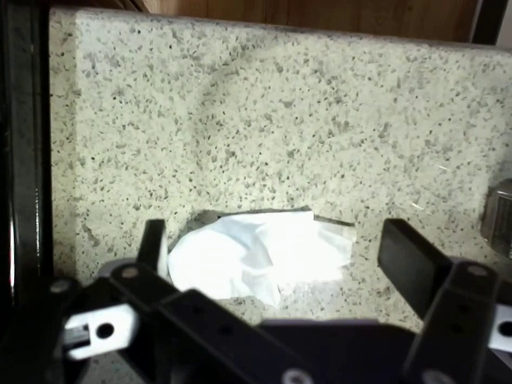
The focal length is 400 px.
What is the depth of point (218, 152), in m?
0.315
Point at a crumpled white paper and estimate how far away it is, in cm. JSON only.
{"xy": [221, 259], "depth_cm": 34.2}
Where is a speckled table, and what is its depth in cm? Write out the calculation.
Position in the image: (286, 124)
Opposite edges: (52, 154), (485, 196)
Apparent size = sqrt((485 - 52)^2 + (196 - 154)^2) = 435 px
Actual size ≈ 35.1 cm
Depth = focal length * actual size / apparent size = 400 * 35.1 / 435 = 32.3 cm
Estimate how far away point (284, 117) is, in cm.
30.8
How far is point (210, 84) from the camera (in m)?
0.300
